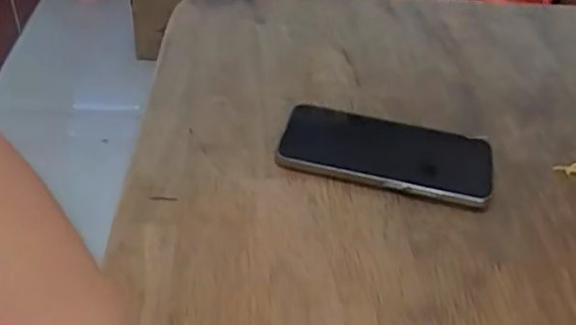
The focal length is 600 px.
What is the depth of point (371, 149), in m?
0.463
